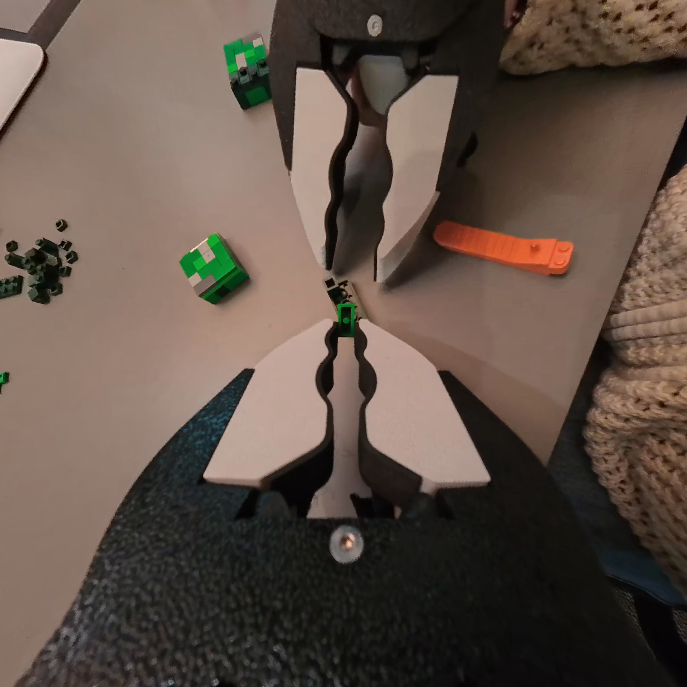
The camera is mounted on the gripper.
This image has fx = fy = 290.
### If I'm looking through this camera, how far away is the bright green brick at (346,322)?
0.138 m

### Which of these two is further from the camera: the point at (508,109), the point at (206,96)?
the point at (206,96)

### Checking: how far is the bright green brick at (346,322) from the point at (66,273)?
0.248 m

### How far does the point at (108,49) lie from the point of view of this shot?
0.287 m

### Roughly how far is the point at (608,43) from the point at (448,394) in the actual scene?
0.235 m

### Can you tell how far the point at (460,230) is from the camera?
0.173 m

